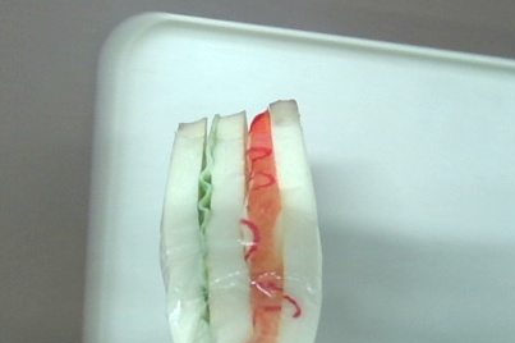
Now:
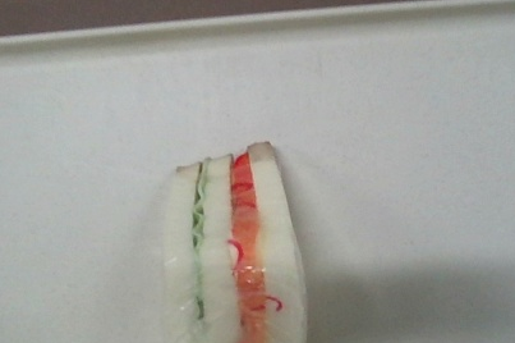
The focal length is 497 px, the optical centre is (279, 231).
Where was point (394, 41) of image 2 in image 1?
out of view
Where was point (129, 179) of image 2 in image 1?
[340, 158]
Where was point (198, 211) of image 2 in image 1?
moved
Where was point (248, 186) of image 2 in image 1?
moved
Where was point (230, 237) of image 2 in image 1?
moved
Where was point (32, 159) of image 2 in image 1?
hidden
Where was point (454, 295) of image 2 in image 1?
out of view
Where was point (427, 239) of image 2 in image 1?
out of view
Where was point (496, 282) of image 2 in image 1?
out of view
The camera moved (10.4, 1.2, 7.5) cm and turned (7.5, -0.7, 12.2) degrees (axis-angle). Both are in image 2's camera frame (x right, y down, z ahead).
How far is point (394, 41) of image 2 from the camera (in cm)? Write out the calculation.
Same point in image 1: out of view, so can't triangulate
Depth by eye ~ 22.5 cm
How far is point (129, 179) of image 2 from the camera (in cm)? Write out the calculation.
Same point in image 1: (340, 158)
Lens distortion: small
Without the rotation = (340, 158) rotated by (-7.5, 0.7, -12.2) degrees = (336, 211)
Disparity in x = 336 - 129 = 207 px
Pixels from centre = 336 - 279 = 57 px
Depth = (focal length * move right - pixels from centre * move ahead) / disparity = (497 * 10.4 - 57 * 7.5) / 207 = (5168.8 - 427.5) / 207 = 4741.3 / 207 = 22.9 cm
